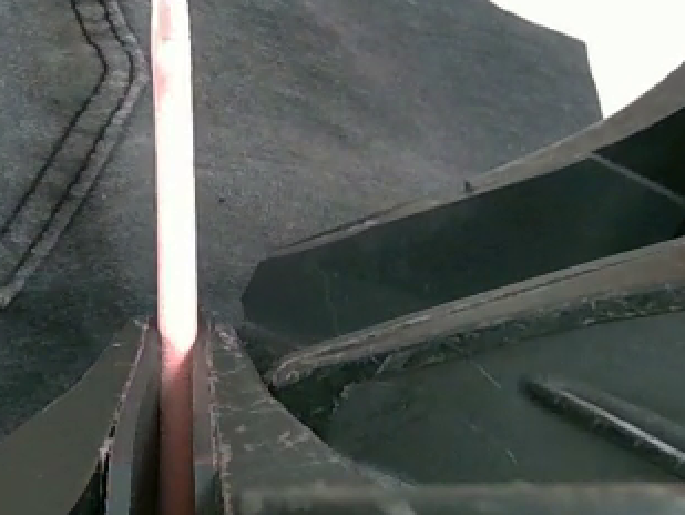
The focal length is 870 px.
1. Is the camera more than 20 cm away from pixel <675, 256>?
nope
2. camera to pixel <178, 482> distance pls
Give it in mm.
roughly 116 mm
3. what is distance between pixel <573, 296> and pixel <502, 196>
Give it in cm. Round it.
roughly 4 cm
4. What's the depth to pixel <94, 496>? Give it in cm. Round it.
roughly 7 cm
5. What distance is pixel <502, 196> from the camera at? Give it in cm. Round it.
roughly 16 cm
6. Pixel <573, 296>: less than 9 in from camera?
yep
